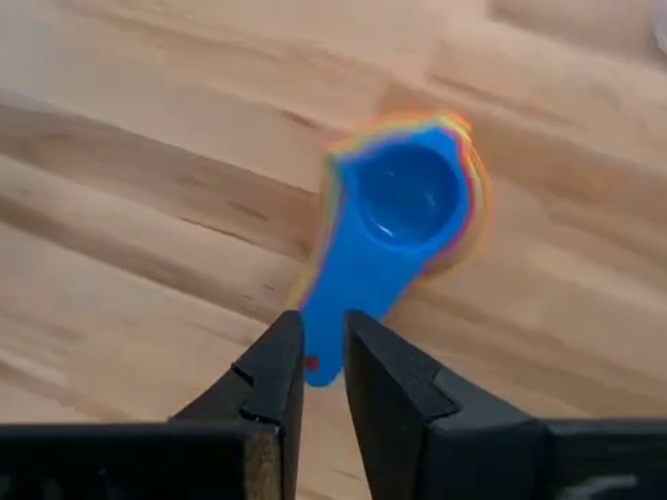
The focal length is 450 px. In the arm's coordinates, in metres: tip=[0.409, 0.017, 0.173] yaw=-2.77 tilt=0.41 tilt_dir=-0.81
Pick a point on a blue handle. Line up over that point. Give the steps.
Blue handle: pixel (320, 313)
Going straight down, the gripper lands at: (343, 295)
Gap right in the picture ≈ -0.011 m
Gap up in the picture ≈ -0.010 m
Picture right, in the arm's axes = (cos(yaw), sin(yaw)) = (cos(-2.77), sin(-2.77)) = (-0.932, -0.363)
Picture up, in the arm's axes = (-sin(yaw), cos(yaw)) = (0.363, -0.932)
Move = gap right * picture right + gap up * picture up = -0.011 * (-0.932, -0.363) + (-0.010) * (0.363, -0.932) = (0.007, 0.013) m
New position = tip + move = (0.409, 0.017) + (0.007, 0.013) = (0.416, 0.030) m
Distance to move = sqrt(0.007^2 + 0.013^2) = 0.015 m
Already lined up (within 0.02 m)? 0.015 < 0.02, so yes
